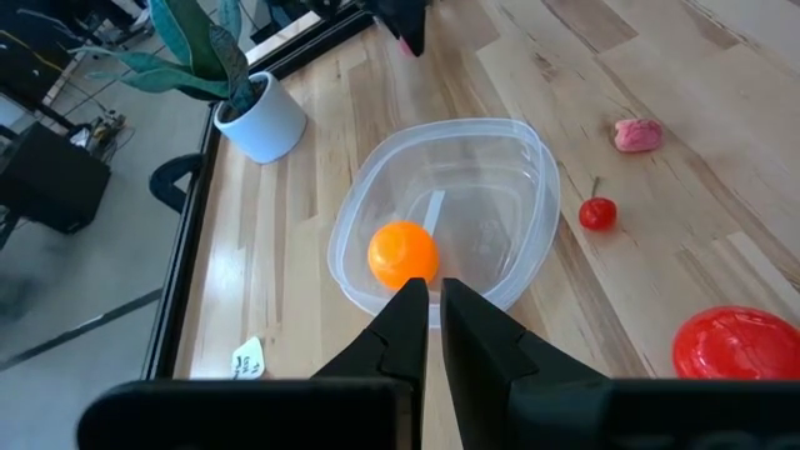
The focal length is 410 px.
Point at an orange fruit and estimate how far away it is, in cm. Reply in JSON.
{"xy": [403, 254], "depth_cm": 29.5}
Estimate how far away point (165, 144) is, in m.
3.131
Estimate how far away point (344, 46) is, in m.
0.610
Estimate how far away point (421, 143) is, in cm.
41.1
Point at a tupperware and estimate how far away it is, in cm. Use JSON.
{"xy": [525, 138], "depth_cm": 35.1}
